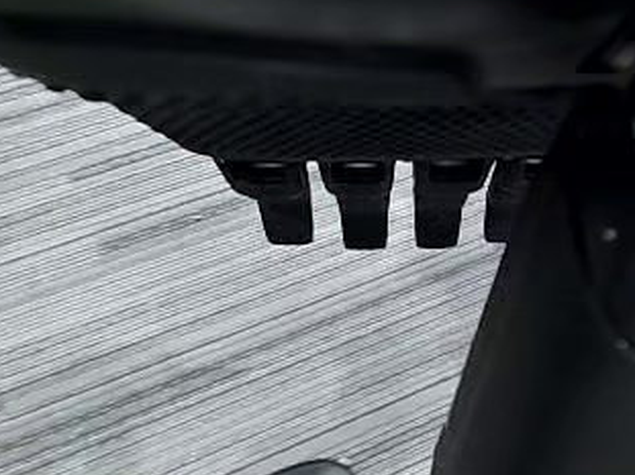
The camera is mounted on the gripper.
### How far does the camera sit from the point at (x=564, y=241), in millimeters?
Its depth is about 59 mm.

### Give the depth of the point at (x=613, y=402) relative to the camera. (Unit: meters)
It's roughly 0.055 m from the lens.

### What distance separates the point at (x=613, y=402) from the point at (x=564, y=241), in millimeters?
It's about 17 mm.

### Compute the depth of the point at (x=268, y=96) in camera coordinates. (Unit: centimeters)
Its depth is about 7.5 cm.

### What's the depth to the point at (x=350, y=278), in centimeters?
Around 60.5 cm.

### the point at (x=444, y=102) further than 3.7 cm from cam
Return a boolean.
True

